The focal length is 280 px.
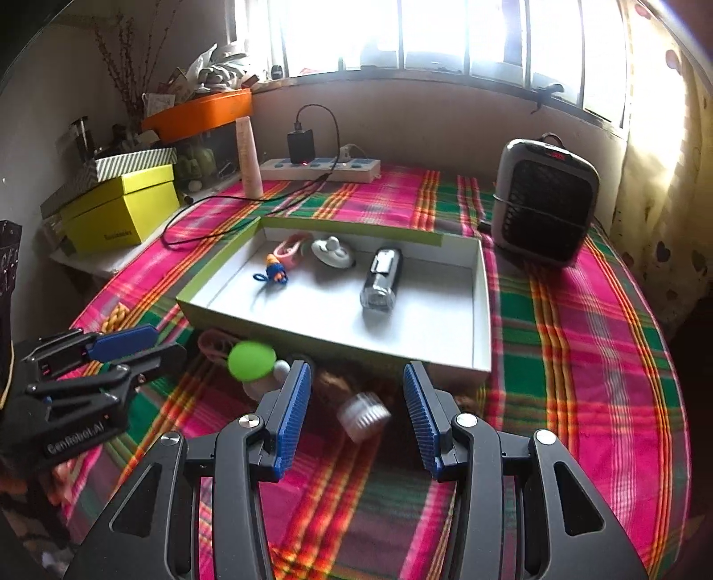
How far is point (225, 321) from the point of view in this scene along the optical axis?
0.615ft

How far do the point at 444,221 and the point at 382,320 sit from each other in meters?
0.185

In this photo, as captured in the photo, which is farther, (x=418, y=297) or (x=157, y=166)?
(x=157, y=166)

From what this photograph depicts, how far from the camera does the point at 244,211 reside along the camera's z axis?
0.393m

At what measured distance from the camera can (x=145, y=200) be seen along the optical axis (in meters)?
0.356

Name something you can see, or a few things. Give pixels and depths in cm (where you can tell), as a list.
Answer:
- black torch (381, 279): 22.1 cm
- green mushroom toy (251, 362): 16.0 cm
- small heater (546, 201): 21.6 cm
- shallow white box (479, 286)
- white cap (363, 415): 13.7 cm

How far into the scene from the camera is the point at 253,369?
6.15 inches

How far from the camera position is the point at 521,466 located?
0.200 ft

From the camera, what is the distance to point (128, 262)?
0.325 meters

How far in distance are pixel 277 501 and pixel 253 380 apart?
75mm

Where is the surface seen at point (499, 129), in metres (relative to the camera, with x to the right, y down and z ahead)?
(0.303, -0.354, 0.434)

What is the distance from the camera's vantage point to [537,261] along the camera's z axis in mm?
262

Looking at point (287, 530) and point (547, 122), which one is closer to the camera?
point (287, 530)

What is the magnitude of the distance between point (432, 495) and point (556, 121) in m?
0.671

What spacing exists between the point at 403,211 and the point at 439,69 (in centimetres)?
38.9

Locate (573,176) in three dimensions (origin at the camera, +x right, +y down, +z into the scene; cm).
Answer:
(21.7, -12.2, 18.5)

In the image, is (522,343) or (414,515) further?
(522,343)

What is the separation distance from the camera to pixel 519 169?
0.710 ft
